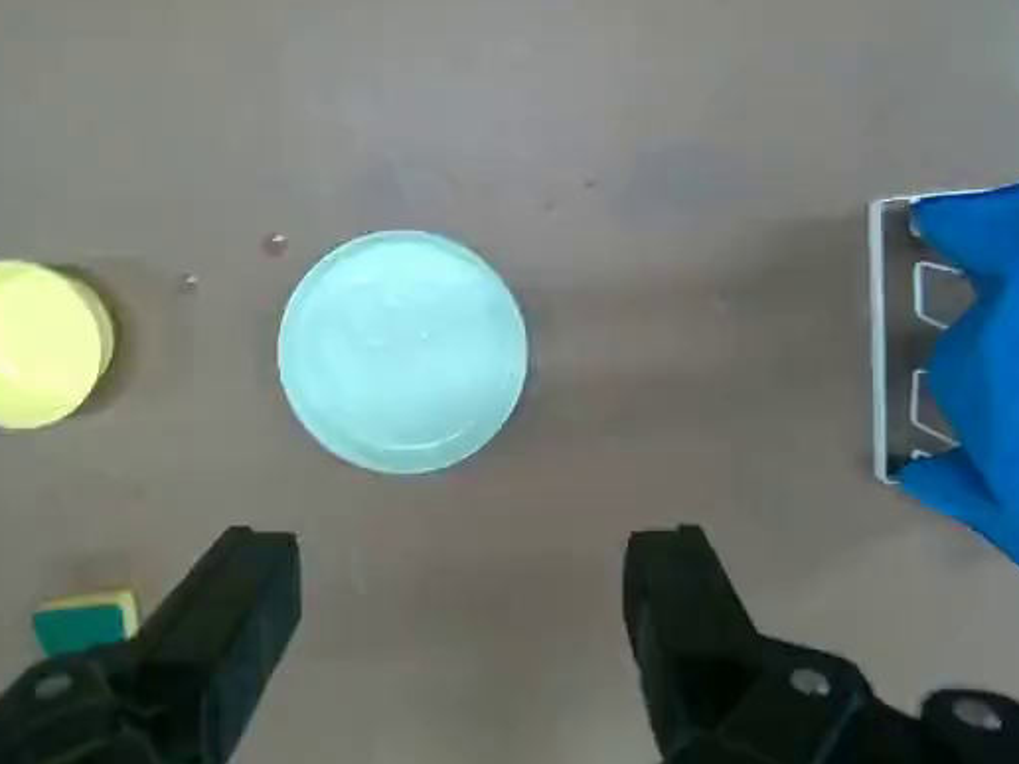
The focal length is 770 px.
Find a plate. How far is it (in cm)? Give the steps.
Pixel: (405, 350)
Edges: (314, 265), (489, 440)
Span in the image = √((489 − 314)² + (440 − 265)²) = 247 px
Actual span ≈ 18.5 cm
Depth = focal length × actual span / span in the image = 770 × 18.5 / 247 = 57.7 cm
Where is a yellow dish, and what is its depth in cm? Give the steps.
Pixel: (16, 342)
Edges: (20, 261), (20, 429)
Span in the image = 429 − 261 = 168 px
Actual span ≈ 12.1 cm
Depth = focal length × actual span / span in the image = 770 × 12.1 / 168 = 55.5 cm
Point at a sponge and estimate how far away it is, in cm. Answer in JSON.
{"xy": [85, 620], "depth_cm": 58.5}
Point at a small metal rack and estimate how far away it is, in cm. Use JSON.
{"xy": [895, 334], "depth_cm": 59.4}
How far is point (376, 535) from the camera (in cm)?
60.8
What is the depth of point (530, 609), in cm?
62.1
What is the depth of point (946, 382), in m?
0.498
